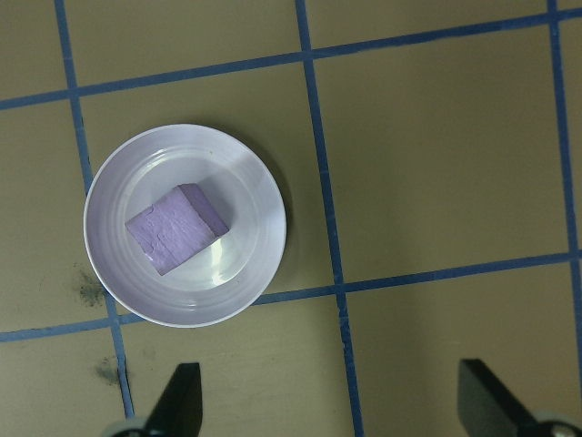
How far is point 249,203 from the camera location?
1.401 ft

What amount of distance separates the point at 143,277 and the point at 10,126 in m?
0.207

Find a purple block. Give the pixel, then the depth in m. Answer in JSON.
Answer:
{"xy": [175, 228], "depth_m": 0.392}

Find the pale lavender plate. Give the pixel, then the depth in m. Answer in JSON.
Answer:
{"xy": [245, 182], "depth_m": 0.423}

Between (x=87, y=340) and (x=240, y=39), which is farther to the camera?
(x=87, y=340)

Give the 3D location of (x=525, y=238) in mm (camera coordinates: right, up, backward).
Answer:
(232, -22, -425)

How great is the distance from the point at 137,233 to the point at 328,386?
0.249 metres

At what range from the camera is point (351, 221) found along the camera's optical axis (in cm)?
42.8

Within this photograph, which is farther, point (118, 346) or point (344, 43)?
point (118, 346)

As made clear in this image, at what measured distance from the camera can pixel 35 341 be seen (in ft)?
1.464

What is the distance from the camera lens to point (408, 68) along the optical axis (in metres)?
0.416

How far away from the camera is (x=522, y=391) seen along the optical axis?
0.437 metres

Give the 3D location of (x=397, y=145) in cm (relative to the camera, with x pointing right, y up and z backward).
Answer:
(10.2, 7.1, -42.2)

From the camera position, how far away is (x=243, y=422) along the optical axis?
0.447 meters

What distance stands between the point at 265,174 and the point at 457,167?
0.630 ft

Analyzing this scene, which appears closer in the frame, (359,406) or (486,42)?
(486,42)

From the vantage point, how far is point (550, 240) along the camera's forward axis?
0.425 m

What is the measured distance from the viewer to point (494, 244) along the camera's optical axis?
1.400 ft

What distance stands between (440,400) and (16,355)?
1.485 feet
